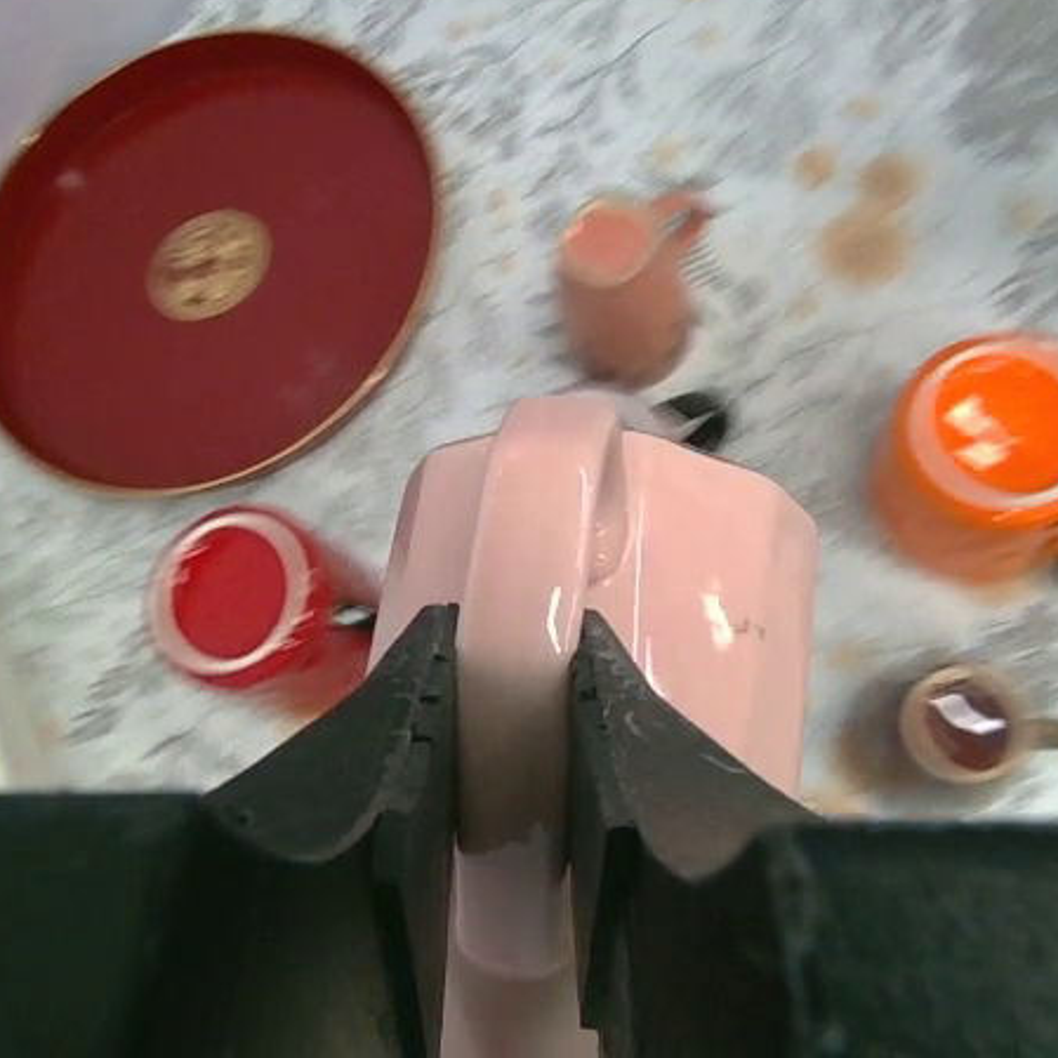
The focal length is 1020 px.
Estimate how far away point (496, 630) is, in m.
0.122
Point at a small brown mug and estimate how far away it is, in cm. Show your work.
Pixel: (967, 726)
Edges: (966, 665), (1010, 772)
Span in pixels = √((1010 − 966)² + (772 − 665)²) = 116 px
Real span ≈ 3.9 cm
Depth = focal length × real span / span in pixels = 1020 × 3.9 / 116 = 34.3 cm
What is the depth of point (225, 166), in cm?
61.6
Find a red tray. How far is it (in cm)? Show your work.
Pixel: (206, 246)
Edges: (20, 447), (385, 82)
Span in pixels = √((385 − 20)² + (447 − 82)²) = 516 px
Real span ≈ 29.9 cm
Depth = focal length × real span / span in pixels = 1020 × 29.9 / 516 = 59.1 cm
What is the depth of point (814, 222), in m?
0.529
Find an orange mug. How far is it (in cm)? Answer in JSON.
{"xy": [995, 455], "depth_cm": 39.2}
